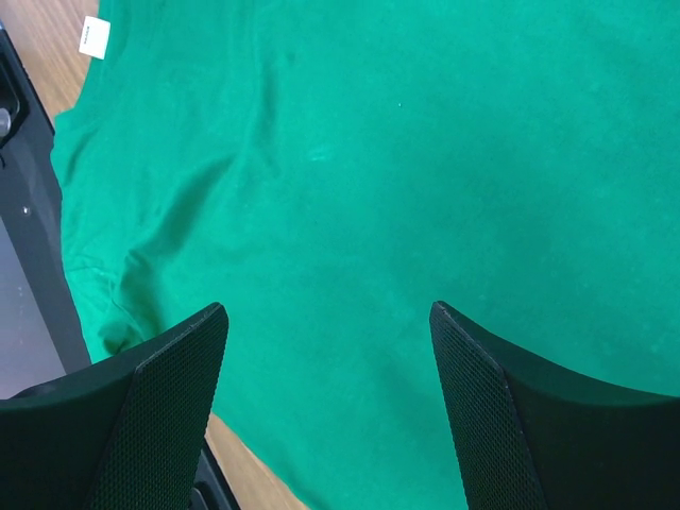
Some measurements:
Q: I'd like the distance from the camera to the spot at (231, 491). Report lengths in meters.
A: 0.317 meters
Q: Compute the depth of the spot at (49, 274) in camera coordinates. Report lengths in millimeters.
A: 418 millimeters
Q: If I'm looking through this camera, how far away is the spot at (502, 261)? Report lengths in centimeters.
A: 22.0 centimeters
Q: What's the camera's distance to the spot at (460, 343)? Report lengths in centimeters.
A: 11.3 centimeters
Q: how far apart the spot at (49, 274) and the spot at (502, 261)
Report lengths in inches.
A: 16.9 inches
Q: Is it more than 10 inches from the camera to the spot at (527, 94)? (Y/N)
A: N
